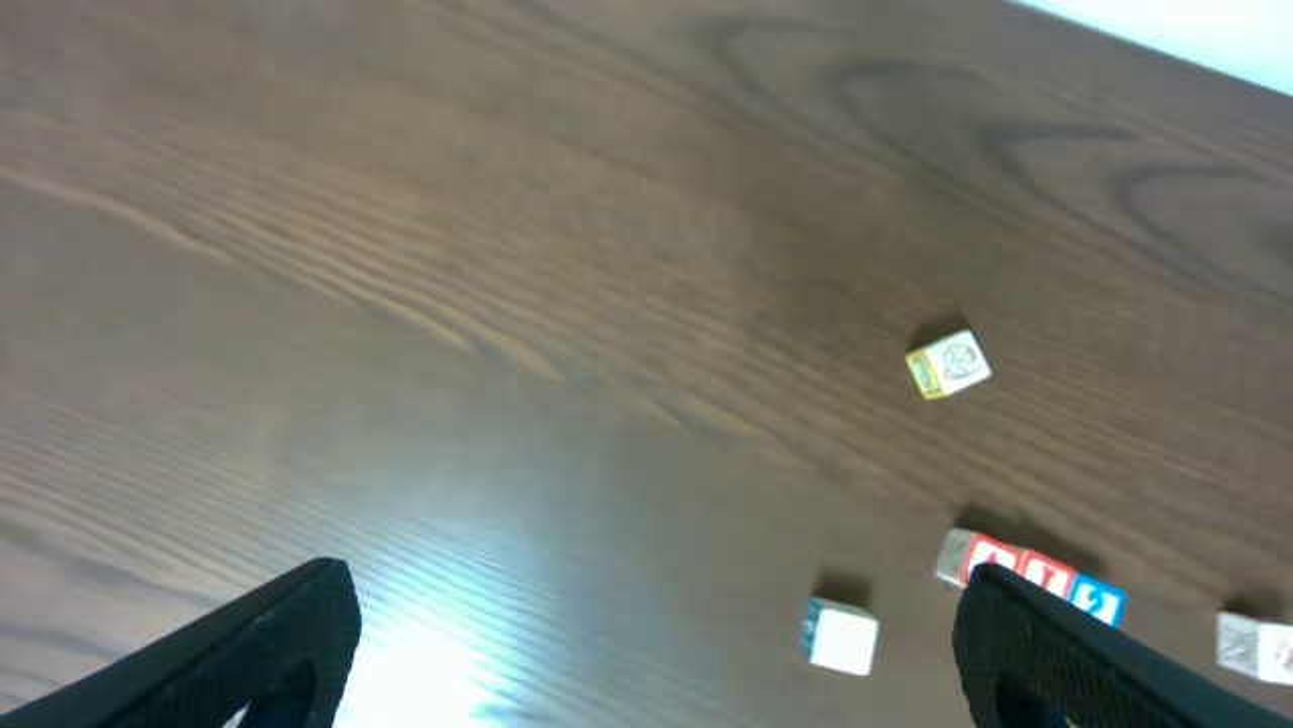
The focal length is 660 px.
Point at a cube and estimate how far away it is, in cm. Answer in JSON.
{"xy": [841, 627], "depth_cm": 35.5}
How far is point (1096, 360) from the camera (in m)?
0.411
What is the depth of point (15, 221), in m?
0.401
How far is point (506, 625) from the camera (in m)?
0.378
